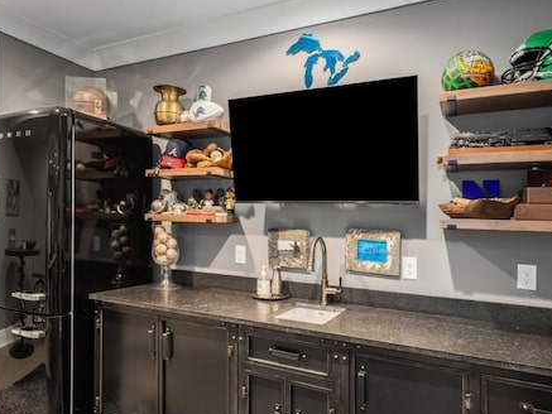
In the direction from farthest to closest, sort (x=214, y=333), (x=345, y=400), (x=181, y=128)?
(x=181, y=128)
(x=214, y=333)
(x=345, y=400)

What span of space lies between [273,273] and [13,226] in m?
1.58

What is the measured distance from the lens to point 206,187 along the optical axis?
9.56 ft

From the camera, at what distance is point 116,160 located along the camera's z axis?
2778 mm

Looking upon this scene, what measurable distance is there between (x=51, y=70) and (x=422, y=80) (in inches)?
104

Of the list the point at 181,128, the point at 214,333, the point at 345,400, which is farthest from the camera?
the point at 181,128

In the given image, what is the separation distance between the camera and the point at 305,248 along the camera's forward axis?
8.28 ft

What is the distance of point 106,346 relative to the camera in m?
2.52

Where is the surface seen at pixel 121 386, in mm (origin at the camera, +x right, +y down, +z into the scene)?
(-906, 1064, 2447)

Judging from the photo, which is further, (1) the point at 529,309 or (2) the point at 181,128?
(2) the point at 181,128

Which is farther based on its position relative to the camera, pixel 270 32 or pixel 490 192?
pixel 270 32

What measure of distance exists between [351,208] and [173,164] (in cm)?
120

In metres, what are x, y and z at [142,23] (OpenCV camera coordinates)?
(-0.91, -1.25, 2.95)

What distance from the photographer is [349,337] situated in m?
1.72

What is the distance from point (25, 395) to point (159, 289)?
0.95 metres

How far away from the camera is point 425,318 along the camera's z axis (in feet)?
6.67

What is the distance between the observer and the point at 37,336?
2429 mm

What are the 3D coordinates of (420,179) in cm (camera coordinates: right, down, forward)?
(77, -14, 222)

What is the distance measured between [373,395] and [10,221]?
2277 millimetres

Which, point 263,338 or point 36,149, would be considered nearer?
point 263,338

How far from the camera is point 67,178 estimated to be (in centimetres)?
243

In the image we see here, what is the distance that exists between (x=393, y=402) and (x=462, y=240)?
0.90 meters

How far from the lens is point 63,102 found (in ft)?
10.9
